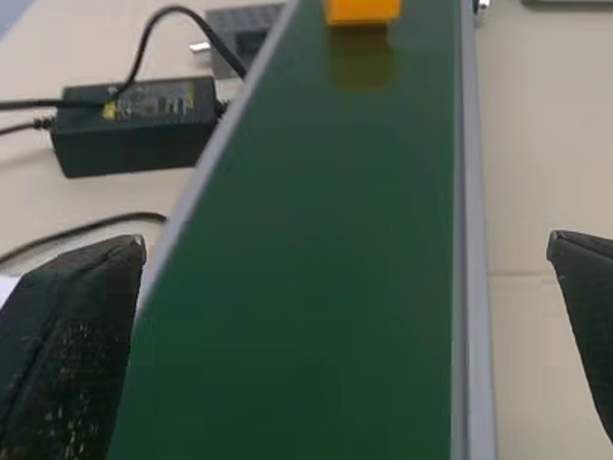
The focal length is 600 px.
In three-dimensional space, how far apart are the black power adapter near (133, 120) and the point at (253, 117), in mm? No need to be exact. Spell it out. one hundred twenty-two millimetres
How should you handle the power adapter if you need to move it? Grip its body, without pulling the cables
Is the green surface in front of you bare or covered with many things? Mostly bare
Please report the distance between the lens and the black power adapter near (133, 120). (Unit: mm) No need to be exact. Spell it out. three hundred thirty-six millimetres
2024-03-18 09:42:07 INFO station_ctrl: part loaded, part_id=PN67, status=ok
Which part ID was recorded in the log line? PN67
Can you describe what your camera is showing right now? A long green surface with grey edges stretches away between two dark gripper fingers, with an orange object at its far end and a black power adapter with cables on the pale tabletop to the left.
